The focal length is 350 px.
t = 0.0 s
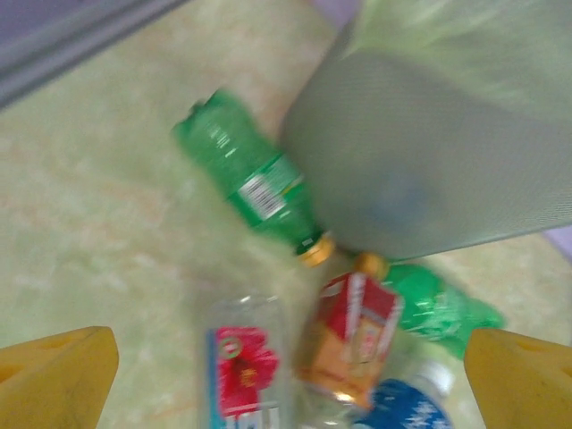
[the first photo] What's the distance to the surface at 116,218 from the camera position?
Roughly 10.3 in.

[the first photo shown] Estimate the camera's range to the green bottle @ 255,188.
Roughly 10.3 in.

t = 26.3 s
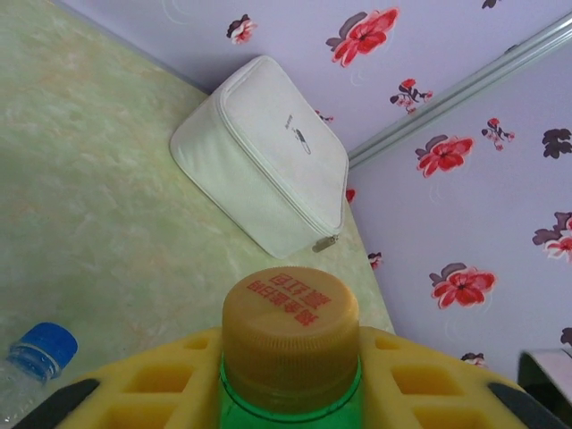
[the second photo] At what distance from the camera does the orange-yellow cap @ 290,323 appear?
Roughly 2.7 in.

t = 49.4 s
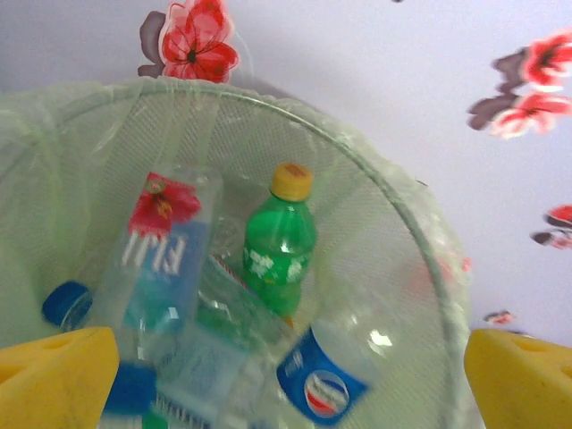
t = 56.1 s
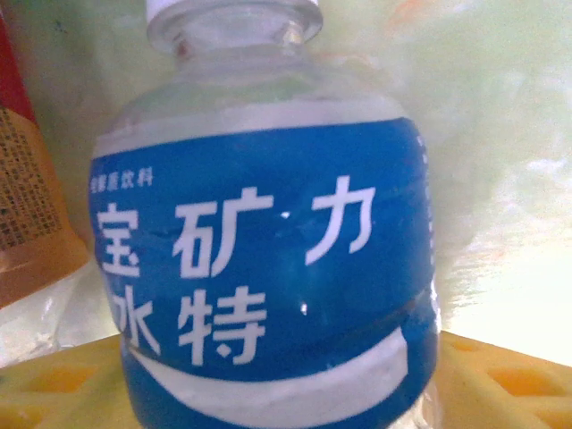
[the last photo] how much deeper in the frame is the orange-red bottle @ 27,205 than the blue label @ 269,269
Roughly 1.2 in.

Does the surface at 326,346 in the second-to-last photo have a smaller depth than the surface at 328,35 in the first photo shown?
Yes.

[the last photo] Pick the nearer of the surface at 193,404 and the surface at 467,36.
The surface at 193,404.

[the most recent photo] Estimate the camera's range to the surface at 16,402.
Roughly 2.3 in.

